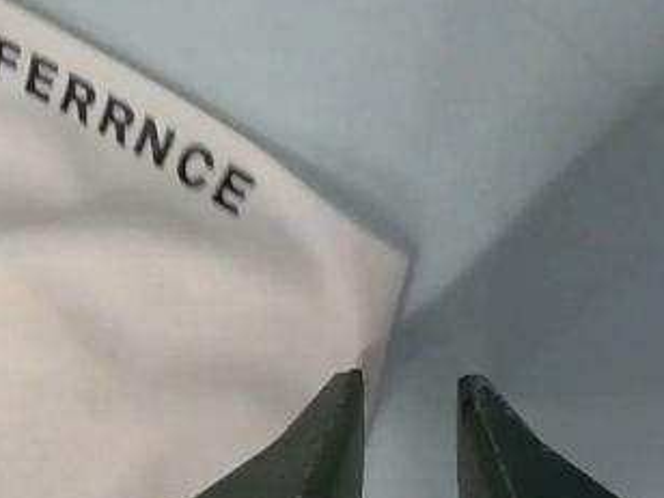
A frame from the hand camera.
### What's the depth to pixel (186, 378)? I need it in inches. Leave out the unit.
6.8

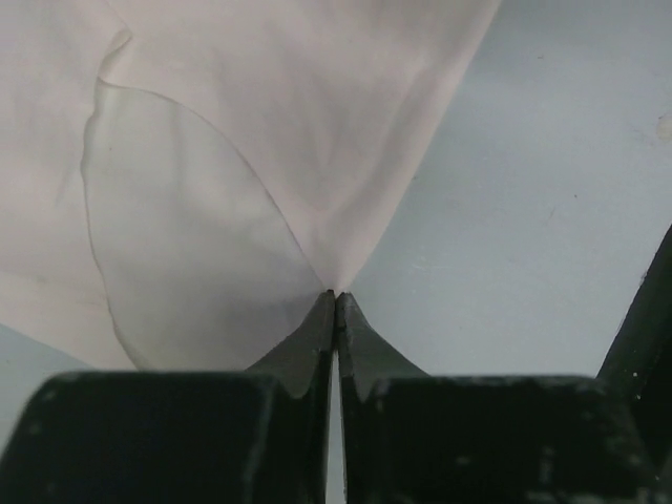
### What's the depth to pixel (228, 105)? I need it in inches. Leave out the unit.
5.8

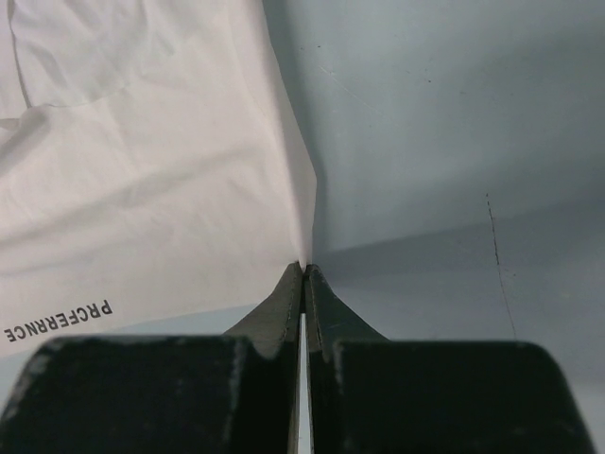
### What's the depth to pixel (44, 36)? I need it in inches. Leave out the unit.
6.0

